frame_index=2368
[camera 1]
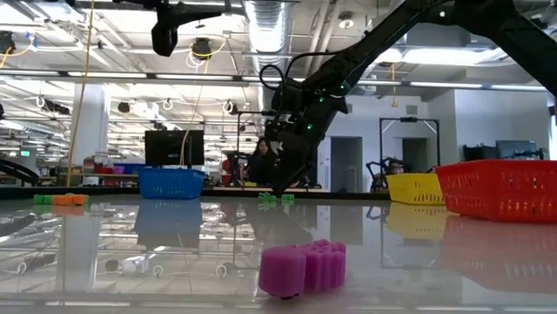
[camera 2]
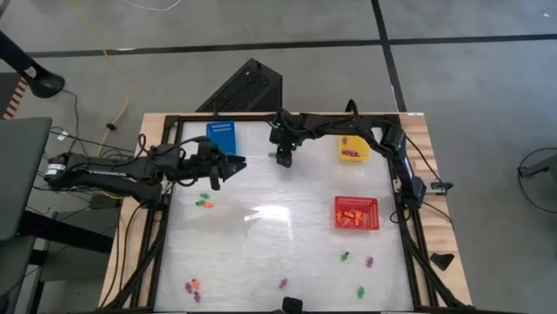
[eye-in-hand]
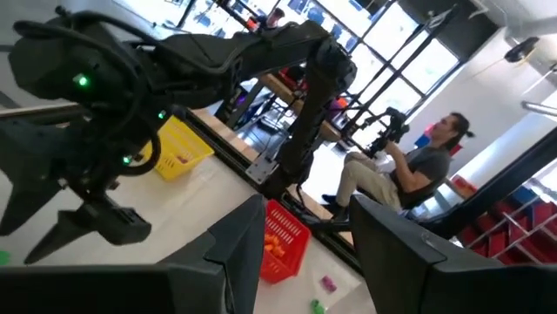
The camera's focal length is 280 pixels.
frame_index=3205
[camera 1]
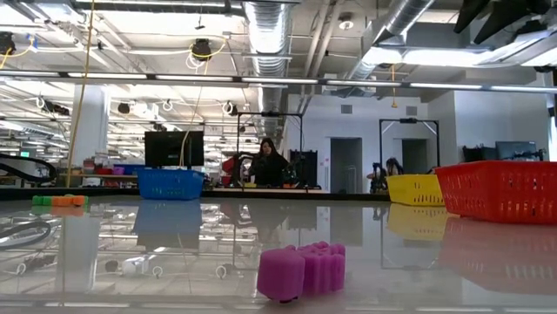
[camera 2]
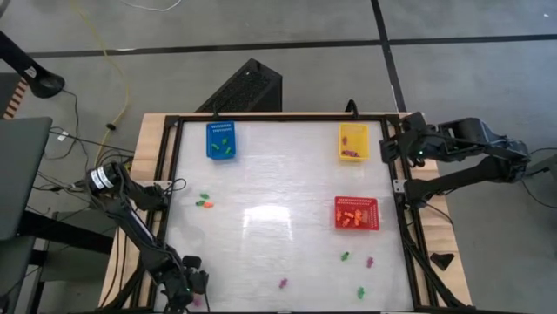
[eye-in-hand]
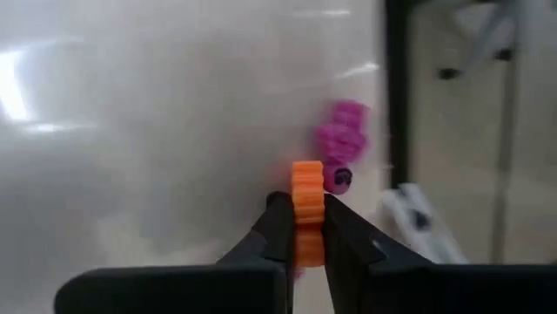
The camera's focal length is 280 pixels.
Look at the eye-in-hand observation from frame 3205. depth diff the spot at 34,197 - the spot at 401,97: -3.9cm
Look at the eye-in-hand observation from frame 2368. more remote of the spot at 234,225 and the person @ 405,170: The person @ 405,170
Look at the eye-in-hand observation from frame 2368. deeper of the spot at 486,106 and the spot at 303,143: The spot at 486,106
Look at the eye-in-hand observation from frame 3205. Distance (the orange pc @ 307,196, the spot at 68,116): 7.5cm
